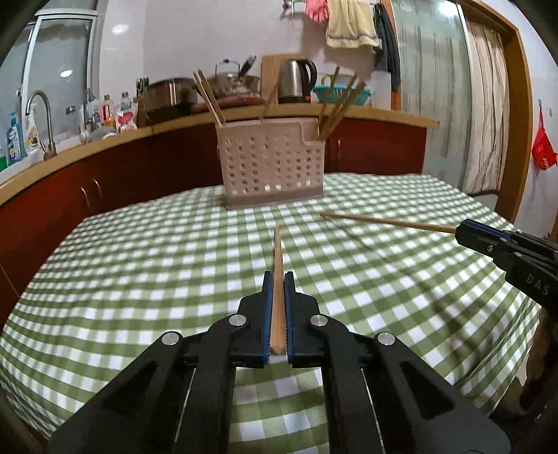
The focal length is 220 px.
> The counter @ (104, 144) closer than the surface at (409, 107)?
yes
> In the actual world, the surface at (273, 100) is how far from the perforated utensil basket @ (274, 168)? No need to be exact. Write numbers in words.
ninety-two centimetres
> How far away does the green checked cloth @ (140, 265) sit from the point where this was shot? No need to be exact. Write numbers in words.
twenty-four centimetres
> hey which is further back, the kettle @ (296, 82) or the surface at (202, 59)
the surface at (202, 59)
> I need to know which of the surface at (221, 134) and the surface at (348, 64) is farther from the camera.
the surface at (348, 64)
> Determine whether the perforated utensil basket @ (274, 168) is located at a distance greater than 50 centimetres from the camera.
no
